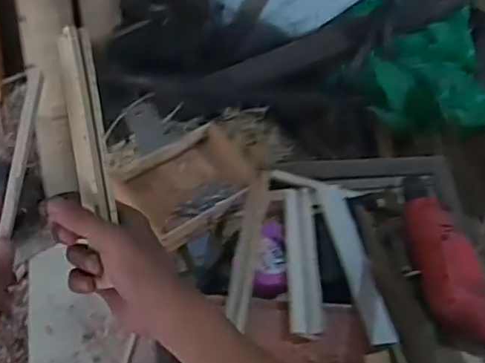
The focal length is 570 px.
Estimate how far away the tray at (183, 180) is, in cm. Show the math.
Endpoints: (125, 204), (219, 127)
Real size ≈ 15.5 cm
Size in the image = √((219 − 125)² + (204 − 127)²) = 122 px
Depth = focal length × real size ÷ size in the image = 570 × 15.5 ÷ 122 = 72.4 cm
